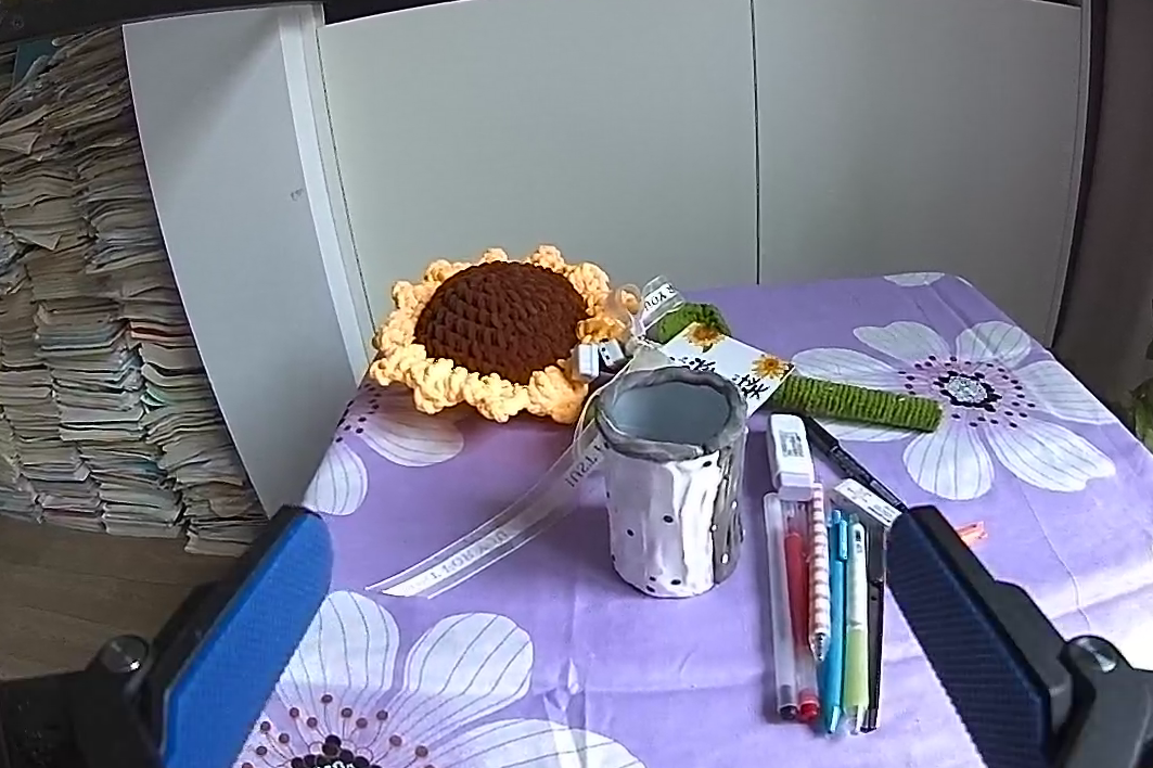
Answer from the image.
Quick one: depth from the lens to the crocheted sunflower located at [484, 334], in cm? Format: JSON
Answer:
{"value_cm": 46}
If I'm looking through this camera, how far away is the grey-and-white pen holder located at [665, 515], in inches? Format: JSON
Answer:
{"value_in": 12}
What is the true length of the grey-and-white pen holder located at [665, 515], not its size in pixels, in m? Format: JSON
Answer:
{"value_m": 0.12}
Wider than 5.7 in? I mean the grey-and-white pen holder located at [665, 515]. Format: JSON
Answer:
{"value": false}
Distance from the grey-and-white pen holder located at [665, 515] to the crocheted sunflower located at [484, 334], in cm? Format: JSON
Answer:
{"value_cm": 22}
